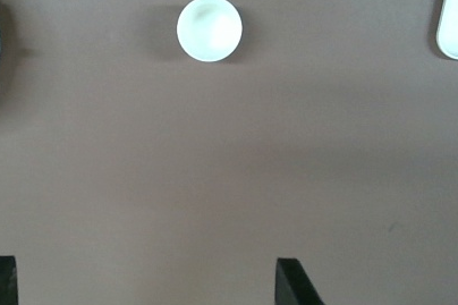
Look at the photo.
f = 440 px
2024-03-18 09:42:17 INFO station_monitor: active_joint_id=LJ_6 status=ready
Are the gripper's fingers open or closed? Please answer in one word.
Open

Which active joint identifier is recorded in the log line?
The recorded active joint identifier is LJ_6.

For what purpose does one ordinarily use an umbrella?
One ordinarily uses an umbrella to stay dry in the rain.

I'd like to know the vertical offset, gripper frame, from my fingers' line to the white cup at <210, 28>. Use a full sentence.
In tool coordinates, the vertical delta from the gripper's pointing axis to the white cup at <210, 28> is 13.9 cm up.

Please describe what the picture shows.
The picture shows a mostly bare greyish-brown surface with a round white object near the top, part of another white object at the right edge, and dark gripper tips at the bottom.

Left or right of the claw is the white cup at <210, 28>? Use a full sentence.
With the gripper as reference, the white cup at <210, 28> sits to the right.

the depth at the white cup at <210, 28>? Use a full sentence.
The camera sees the white cup at <210, 28> at a depth of 57.4 cm.

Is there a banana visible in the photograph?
No, there is not.

